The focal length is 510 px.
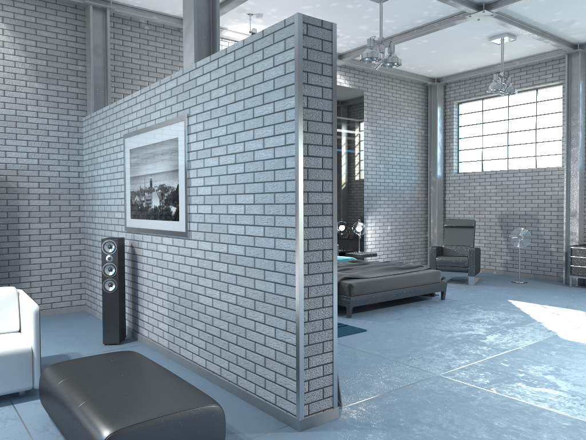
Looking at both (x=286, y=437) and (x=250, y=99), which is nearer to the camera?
(x=286, y=437)

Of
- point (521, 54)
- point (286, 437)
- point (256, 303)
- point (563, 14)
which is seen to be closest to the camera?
point (286, 437)

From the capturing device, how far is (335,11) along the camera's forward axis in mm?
6934

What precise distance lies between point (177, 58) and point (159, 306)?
13.5 ft

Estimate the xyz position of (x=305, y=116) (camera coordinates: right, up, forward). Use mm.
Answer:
(77, 621, 3050)

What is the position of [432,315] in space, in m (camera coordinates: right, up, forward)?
(1.72, -1.17, 6.25)

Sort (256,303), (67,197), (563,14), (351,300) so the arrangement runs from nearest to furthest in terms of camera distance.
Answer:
(256,303)
(351,300)
(67,197)
(563,14)

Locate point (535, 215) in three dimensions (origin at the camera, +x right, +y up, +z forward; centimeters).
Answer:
(443, 9, 928)

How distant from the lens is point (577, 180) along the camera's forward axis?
8409mm

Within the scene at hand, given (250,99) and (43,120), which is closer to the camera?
(250,99)

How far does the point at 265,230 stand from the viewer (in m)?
3.31

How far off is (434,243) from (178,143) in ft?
25.3

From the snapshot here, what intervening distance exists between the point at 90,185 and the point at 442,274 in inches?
264

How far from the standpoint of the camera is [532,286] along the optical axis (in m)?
8.43

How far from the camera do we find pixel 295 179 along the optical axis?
3.06m

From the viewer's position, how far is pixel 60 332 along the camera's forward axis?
549 centimetres

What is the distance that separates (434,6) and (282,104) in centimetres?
462

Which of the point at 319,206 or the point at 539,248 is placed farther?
the point at 539,248

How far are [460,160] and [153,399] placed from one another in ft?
30.7

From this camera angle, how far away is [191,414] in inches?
102

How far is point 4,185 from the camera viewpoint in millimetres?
6033

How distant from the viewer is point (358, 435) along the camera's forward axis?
118 inches

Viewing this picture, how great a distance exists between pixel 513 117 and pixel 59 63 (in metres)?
7.95
